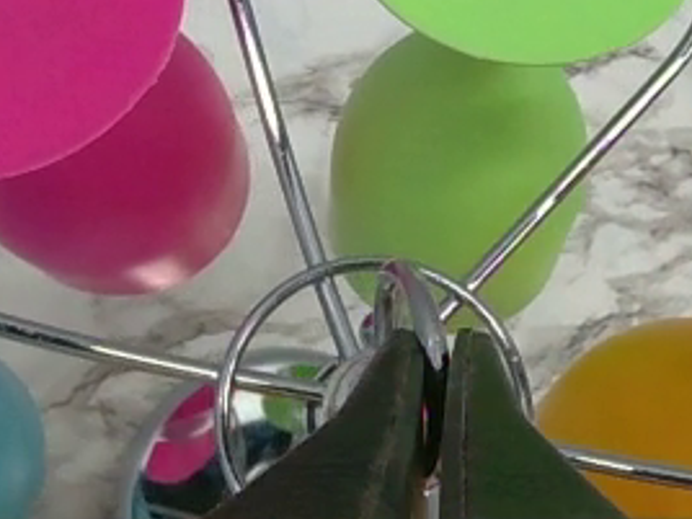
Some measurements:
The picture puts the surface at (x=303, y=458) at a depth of 3.8 inches.
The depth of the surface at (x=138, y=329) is 19.8 inches.
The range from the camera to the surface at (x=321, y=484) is 3.5 inches.
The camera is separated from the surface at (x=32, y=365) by 19.3 inches.
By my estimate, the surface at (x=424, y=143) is 9.9 inches from the camera.
